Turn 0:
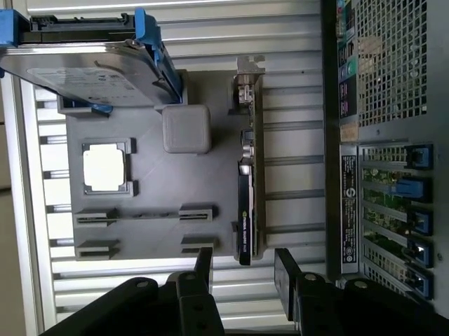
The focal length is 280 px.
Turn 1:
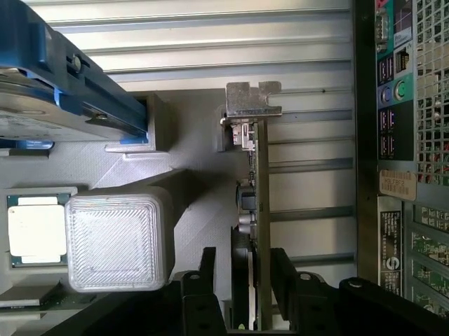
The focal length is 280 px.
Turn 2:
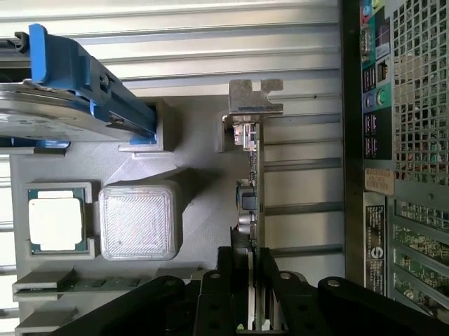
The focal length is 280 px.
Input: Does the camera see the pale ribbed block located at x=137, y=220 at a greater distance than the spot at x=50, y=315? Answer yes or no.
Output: No
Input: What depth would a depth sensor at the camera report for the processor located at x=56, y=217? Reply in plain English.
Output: It's 0.221 m away.
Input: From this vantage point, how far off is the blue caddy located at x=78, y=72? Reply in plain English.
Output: The blue caddy located at x=78, y=72 sits about 0.087 m away.
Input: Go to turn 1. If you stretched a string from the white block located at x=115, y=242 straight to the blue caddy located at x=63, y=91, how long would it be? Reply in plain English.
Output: 0.047 m
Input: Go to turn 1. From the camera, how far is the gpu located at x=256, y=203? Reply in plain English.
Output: The depth is 0.141 m.
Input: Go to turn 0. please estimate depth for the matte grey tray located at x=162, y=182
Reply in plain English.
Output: Estimated at 0.307 m.
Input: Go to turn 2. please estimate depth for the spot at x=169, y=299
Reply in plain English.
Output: Approximately 0.100 m.
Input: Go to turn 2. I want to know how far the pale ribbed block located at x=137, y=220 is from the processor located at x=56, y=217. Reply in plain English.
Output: They're about 0.162 m apart.
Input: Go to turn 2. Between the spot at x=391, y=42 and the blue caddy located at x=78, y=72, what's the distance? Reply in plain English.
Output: Around 0.191 m, point to point.
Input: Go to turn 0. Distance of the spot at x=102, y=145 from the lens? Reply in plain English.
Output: Somewhere near 0.291 m.
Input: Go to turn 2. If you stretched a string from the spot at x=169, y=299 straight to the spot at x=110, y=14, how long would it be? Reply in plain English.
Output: Roughly 0.237 m.
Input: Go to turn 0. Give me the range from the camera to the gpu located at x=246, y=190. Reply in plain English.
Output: Estimated at 0.236 m.
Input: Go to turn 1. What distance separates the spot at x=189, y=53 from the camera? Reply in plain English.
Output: Maybe 0.215 m.
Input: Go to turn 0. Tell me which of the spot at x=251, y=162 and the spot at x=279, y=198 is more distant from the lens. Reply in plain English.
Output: Probably the spot at x=279, y=198.
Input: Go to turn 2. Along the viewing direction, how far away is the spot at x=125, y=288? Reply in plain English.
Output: It's about 0.225 m away.
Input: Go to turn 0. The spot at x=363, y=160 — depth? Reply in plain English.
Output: 0.285 m from the camera.
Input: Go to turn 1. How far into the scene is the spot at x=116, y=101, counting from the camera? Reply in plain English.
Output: The spot at x=116, y=101 sits about 0.126 m away.
